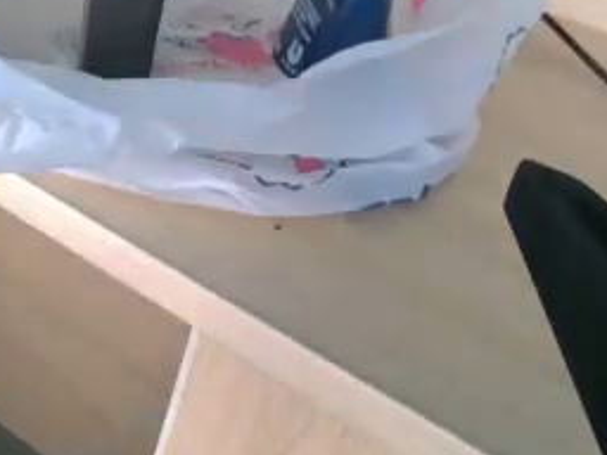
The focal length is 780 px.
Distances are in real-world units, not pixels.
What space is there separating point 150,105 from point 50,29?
7.4 centimetres

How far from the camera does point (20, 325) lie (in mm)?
1109

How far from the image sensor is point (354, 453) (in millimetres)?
278

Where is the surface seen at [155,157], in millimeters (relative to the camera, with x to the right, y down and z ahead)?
(-55, -25, 275)

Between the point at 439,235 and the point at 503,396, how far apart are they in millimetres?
85

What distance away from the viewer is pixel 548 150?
1.440 feet

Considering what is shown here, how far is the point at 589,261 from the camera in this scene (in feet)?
0.359

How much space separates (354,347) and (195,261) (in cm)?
6.4

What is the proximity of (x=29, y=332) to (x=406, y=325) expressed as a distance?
0.942 metres

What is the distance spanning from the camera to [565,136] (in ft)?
1.502

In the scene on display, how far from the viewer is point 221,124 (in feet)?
0.878

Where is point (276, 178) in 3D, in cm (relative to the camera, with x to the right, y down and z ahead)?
(-1.2, -1.8, 29.8)

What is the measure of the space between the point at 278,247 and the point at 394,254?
0.163 ft

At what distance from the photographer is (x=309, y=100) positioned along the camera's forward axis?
0.292m

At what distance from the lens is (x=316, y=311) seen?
0.928 ft

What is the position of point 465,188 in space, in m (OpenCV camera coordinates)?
(0.073, -0.018, 0.379)

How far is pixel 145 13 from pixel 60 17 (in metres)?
0.066

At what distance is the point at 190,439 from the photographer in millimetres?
314
